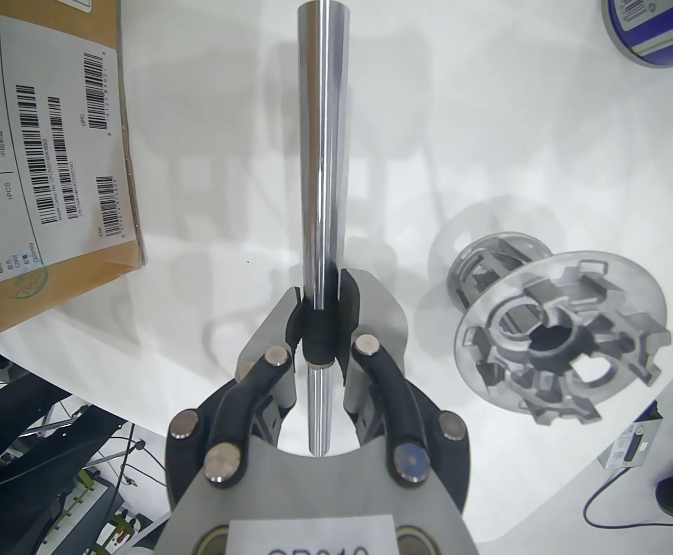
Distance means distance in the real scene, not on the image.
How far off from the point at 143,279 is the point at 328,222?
0.162 metres

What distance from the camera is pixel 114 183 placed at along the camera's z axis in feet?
0.492

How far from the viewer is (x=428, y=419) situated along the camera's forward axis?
0.225ft

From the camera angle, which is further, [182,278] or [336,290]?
[182,278]

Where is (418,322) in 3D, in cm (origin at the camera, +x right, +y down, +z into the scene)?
(5.1, 2.4, 14.5)

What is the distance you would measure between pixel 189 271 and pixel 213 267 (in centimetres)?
2.1

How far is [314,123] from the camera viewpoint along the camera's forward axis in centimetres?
8.3

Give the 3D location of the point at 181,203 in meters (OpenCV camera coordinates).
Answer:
(-0.088, -0.047, 0.150)

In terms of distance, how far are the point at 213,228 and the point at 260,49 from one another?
9.5cm

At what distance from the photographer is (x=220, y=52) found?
112 millimetres

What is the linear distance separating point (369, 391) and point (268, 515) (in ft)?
0.123

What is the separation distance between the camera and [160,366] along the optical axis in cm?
22.2

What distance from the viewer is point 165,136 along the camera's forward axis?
135 mm

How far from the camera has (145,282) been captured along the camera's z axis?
18.5 centimetres

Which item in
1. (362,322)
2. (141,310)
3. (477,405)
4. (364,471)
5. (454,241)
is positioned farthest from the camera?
(141,310)

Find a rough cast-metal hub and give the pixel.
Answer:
[551,336]

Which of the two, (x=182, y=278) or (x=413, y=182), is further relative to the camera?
(x=182, y=278)

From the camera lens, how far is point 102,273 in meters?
0.155
